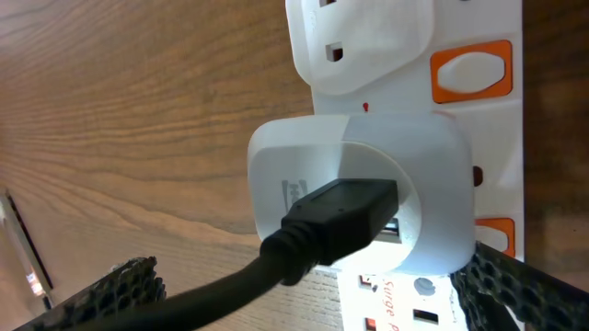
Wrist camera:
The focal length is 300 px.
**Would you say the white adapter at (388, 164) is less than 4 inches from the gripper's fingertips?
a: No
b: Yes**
b

